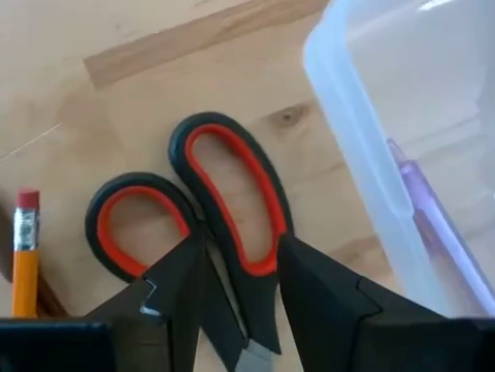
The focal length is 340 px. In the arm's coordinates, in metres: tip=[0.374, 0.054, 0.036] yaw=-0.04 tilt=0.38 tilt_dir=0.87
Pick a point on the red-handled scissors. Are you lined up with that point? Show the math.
Red-handled scissors: at (224, 223)
Going straight down, the gripper lands at: (220, 233)
Gap right in the image ≈ 0.001 m
Gap up in the image ≈ 0.004 m
Image right, in the arm's axes = (cos(yaw), sin(yaw)) = (cos(-0.04), sin(-0.04)) = (0.999, -0.040)
Image up, in the arm's axes = (-sin(yaw), cos(yaw)) = (0.040, 0.999)
Move = gap right × image right + gap up × image up = 0.001 × (0.999, -0.040) + 0.004 × (0.040, 0.999) = (0.001, 0.004) m
Target = tip + move = (0.374, 0.054) + (0.001, 0.004) = (0.375, 0.058) m
Distance to move = √(0.001² + 0.004²) = 0.004 m
Lined up (within 0.02 m)? 0.004 < 0.02, so yes
